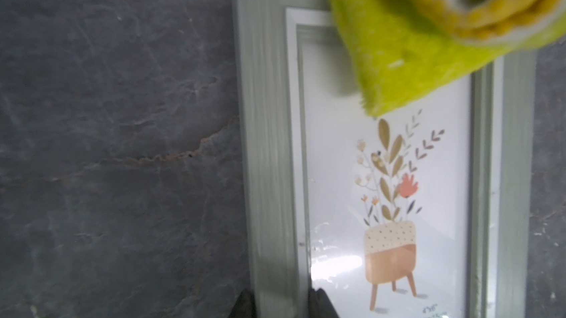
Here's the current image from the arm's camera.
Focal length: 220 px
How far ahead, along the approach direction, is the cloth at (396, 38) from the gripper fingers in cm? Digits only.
2.4
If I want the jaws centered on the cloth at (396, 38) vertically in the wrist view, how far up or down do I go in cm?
up by 9.1
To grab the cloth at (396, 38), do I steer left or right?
right
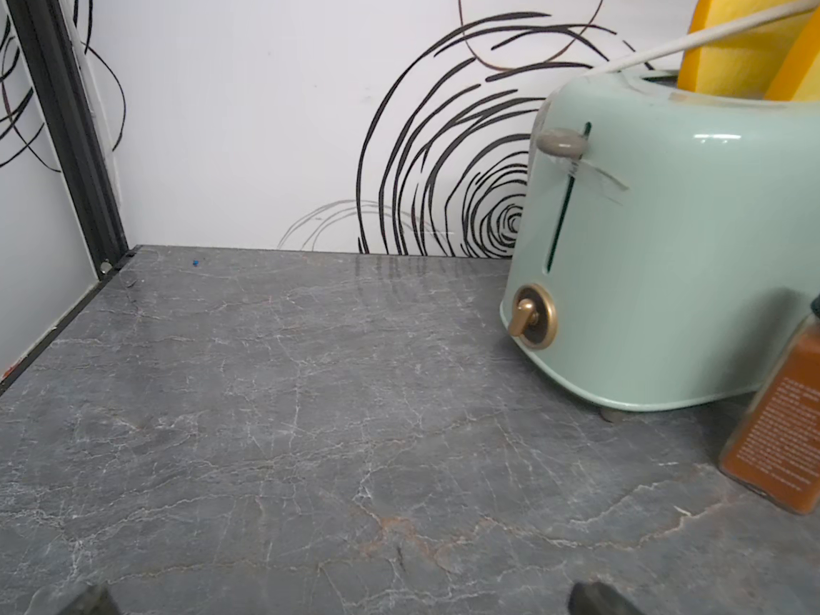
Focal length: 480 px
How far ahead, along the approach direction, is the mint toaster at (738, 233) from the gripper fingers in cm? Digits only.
15.0
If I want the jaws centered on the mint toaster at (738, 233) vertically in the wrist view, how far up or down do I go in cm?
up by 2.8
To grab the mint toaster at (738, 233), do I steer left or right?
right
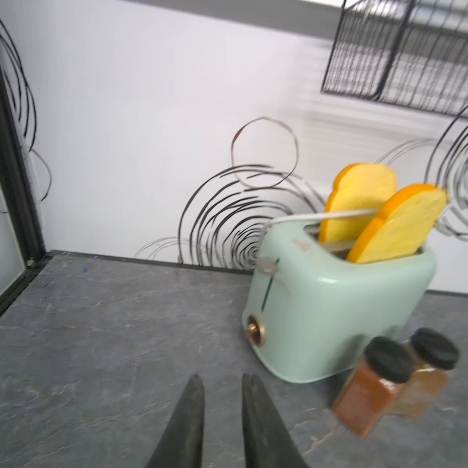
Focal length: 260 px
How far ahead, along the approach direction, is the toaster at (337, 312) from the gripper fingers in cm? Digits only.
14.4
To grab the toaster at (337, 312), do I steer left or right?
right
